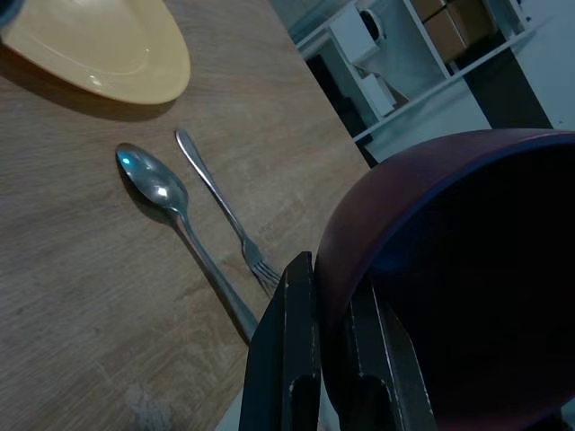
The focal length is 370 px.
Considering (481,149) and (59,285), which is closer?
(481,149)

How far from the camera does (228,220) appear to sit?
307 mm

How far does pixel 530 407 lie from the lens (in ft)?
0.320

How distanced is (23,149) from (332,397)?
0.698 feet

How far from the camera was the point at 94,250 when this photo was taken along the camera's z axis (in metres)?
0.205

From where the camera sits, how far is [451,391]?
109 millimetres

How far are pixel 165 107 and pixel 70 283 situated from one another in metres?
0.183

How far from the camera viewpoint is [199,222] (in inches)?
10.85

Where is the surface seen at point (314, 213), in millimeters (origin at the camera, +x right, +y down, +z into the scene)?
(30, -2, 455)

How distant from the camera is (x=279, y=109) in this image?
0.506 m

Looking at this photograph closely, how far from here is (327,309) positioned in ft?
0.238

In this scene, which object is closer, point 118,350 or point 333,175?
point 118,350

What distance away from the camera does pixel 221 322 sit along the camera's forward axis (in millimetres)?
252

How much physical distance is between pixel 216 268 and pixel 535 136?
225 mm

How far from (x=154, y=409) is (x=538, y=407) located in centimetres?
17.5

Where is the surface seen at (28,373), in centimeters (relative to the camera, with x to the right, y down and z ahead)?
(-11.2, 6.8, 15.6)

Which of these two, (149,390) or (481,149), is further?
(149,390)

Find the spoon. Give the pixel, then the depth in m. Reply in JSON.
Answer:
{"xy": [180, 224], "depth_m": 0.265}
